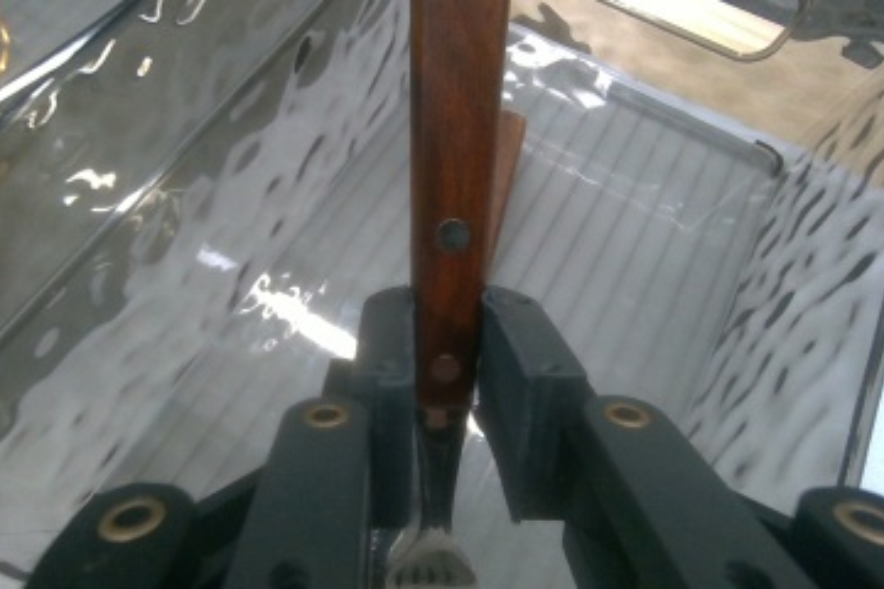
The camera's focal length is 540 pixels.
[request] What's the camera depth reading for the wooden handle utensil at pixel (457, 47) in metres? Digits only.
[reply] 0.090
